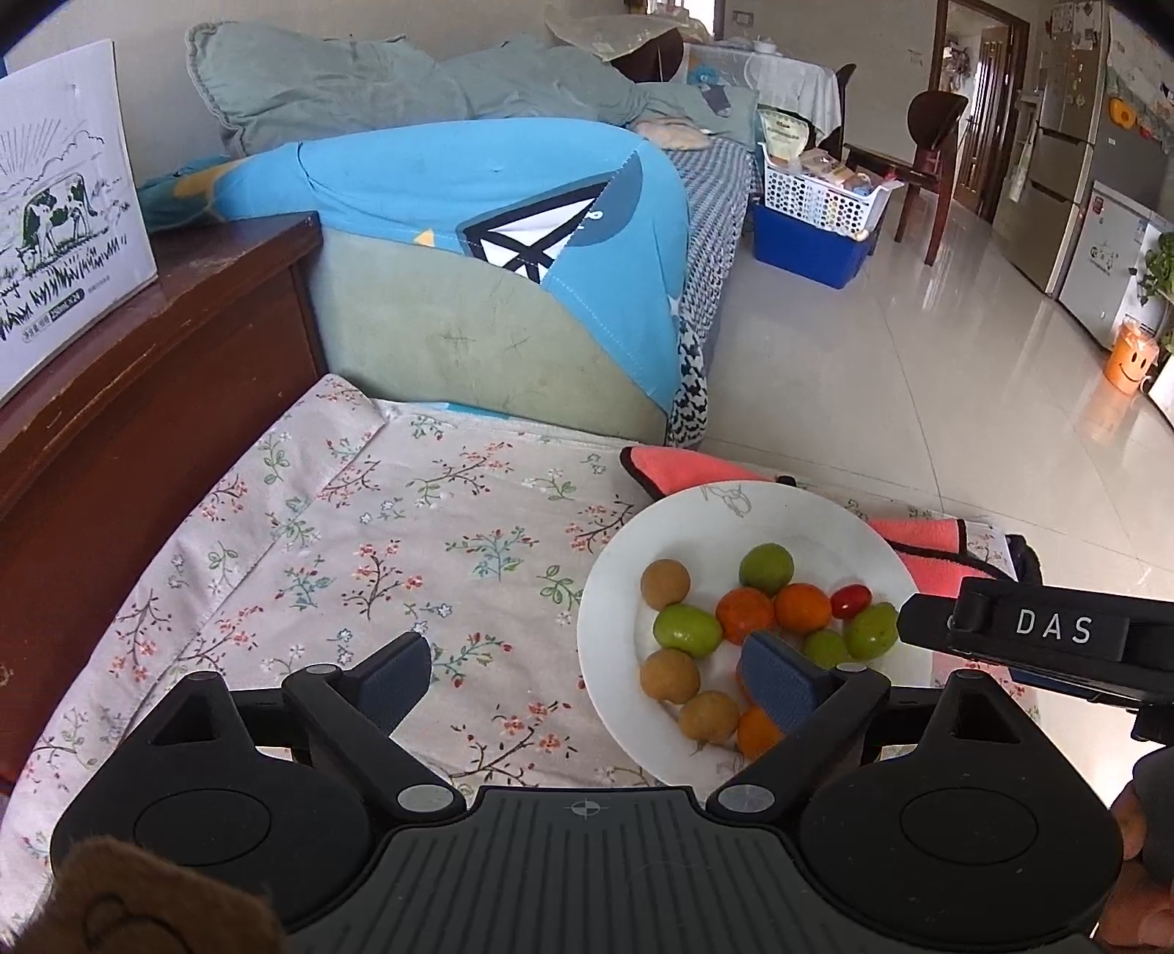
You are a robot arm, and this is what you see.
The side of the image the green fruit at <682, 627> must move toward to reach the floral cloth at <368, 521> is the left.
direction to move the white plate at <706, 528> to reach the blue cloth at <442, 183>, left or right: left
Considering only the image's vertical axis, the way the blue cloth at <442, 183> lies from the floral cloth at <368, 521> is up.
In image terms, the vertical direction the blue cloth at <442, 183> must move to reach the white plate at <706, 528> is down.
